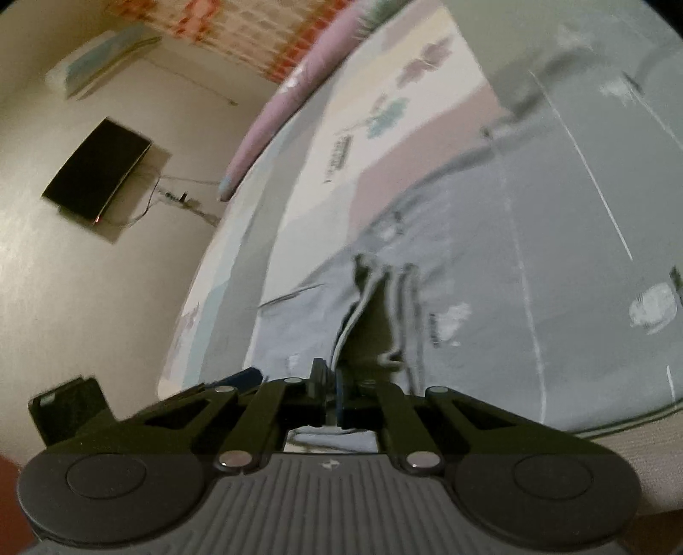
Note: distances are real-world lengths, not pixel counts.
how far is it the spot at (435, 127) to the spot at (192, 284)
Just about 3.7 feet.
Checking: how far is the spot at (496, 261) from my camera right now?
That's 0.4 feet.
farther from camera: the spot at (126, 158) or the spot at (192, 284)?
The spot at (126, 158) is further.
Say which is more distant from the camera: the spot at (135, 287) or the spot at (197, 36).
I'd go with the spot at (197, 36).
the spot at (122, 228) or the spot at (435, 127) nearer to camera
The nearer one is the spot at (435, 127).
